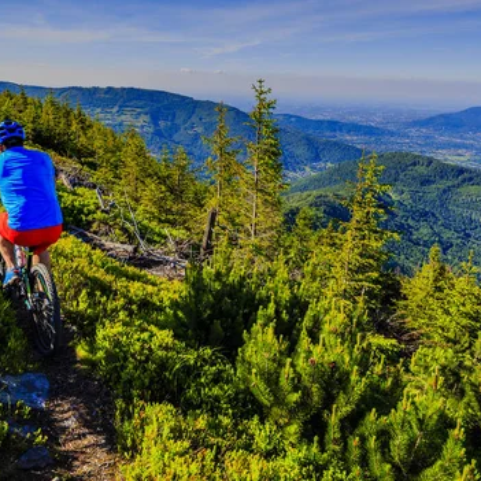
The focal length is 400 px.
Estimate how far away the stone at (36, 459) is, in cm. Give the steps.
Edges: (16, 464), (50, 453)
Real size ≈ 37.8 cm
Size in the image = sqrt((50 - 16)^2 + (464 - 453)^2) = 36 px
Depth = focal length * real size / size in the image = 400 * 37.8 / 36 = 420.0 cm
